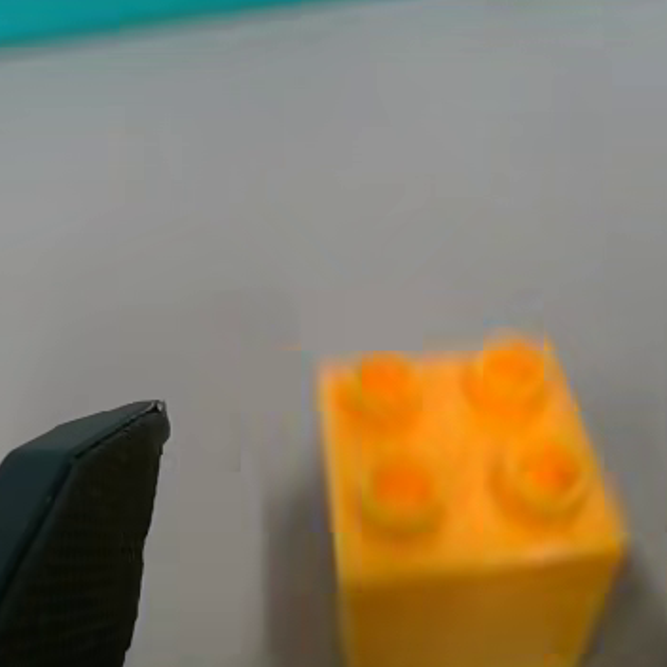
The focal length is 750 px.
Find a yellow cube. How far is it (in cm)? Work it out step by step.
Location: (468, 522)
Edge pixels: (335, 537), (617, 506)
Span in the image = sqrt((617 - 335)^2 + (537 - 506)^2) = 284 px
Physical span ≈ 3.4 cm
Distance from the camera = focal length * physical span / span in the image = 750 * 3.4 / 284 = 9.0 cm
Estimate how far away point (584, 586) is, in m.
0.089
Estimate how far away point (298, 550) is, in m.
0.120
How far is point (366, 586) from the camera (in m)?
0.084
